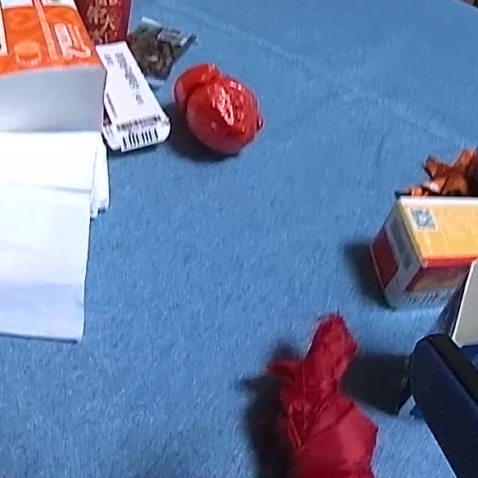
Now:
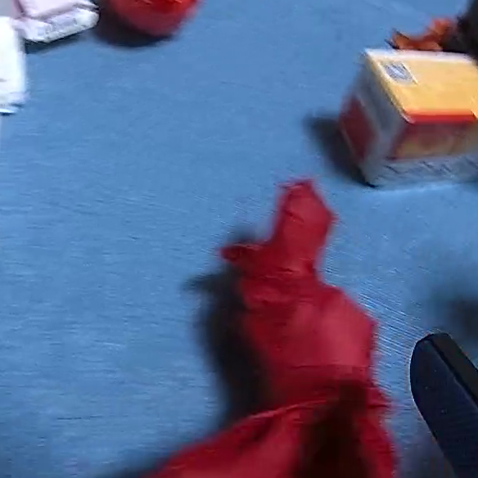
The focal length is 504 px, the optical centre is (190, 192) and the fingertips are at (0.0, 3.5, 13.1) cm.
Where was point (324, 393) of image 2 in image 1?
out of view
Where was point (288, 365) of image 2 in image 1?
[309, 456]
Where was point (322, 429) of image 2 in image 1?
out of view
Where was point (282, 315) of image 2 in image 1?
[309, 419]
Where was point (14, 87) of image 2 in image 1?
[101, 197]
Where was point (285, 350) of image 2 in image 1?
[308, 445]
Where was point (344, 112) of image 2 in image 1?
[375, 244]
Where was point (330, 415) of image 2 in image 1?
out of view
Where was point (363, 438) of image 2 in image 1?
out of view
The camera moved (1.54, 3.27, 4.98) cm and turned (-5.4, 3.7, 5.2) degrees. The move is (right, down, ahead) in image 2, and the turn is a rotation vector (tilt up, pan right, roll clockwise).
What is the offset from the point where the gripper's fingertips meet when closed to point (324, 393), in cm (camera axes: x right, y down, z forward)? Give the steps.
In image 1: out of view, so can't triangulate
Estimated depth ≈ 12.1 cm
Right of the camera ≈ 3.5 cm
Down from the camera ≈ 5.2 cm
Offset = (right, down, depth) - fingertips = (3.5, 5.2, 12.1) - (0.0, 3.5, 13.1) = (3.5, 1.7, -1.0) cm
Between the fingers? maybe
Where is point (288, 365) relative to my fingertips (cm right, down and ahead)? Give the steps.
In image 1: (309, 456)
Lens distortion: too large to triangulate
Estimated depth ≈ 13.2 cm
Right of the camera ≈ 2.7 cm
Down from the camera ≈ 4.8 cm
Offset = (right, down, depth) - fingertips = (2.7, 4.8, 13.2) - (0.0, 3.5, 13.1) = (2.7, 1.3, 0.1) cm
Between the fingers? maybe
